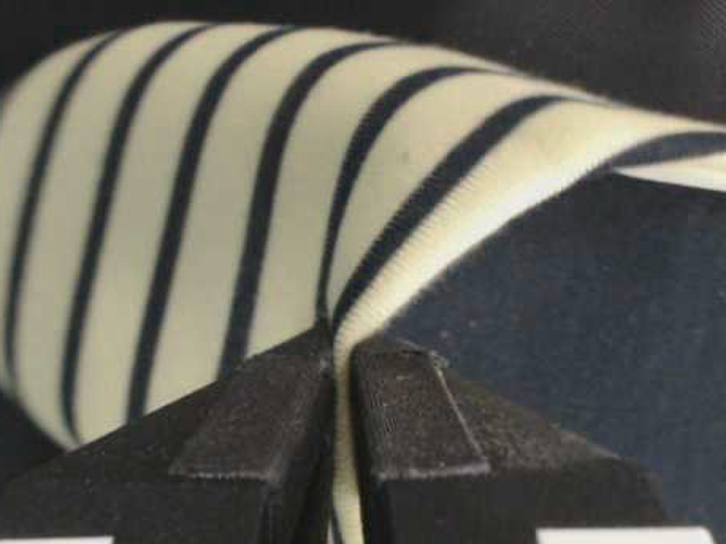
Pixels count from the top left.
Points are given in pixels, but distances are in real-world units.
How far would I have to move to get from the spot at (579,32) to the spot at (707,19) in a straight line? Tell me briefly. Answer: roughly 2.8 cm
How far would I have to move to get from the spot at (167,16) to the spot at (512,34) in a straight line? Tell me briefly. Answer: roughly 7.8 cm
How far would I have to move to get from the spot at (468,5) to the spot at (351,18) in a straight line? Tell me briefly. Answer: roughly 2.6 cm
